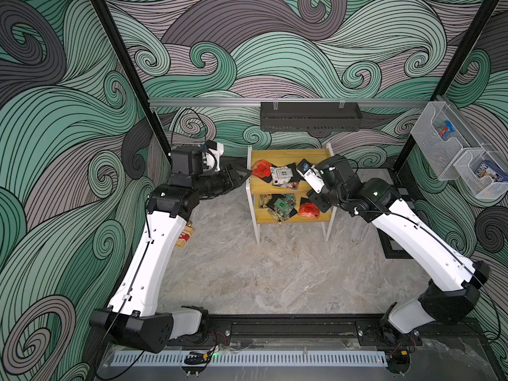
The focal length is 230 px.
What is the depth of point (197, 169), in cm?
51.8
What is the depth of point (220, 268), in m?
0.899
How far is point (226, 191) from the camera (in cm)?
60.3
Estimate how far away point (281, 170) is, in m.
0.750
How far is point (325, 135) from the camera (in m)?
1.134
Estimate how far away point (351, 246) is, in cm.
95.3
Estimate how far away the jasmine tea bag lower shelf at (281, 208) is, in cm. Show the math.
Edge pixels: (267, 208), (295, 208)
Real span ≈ 10.6 cm
Span in pixels = 295 - 267 = 28 px
Distance = focal length * real span / span in pixels = 230 * 10.6 / 28 = 87.1 cm
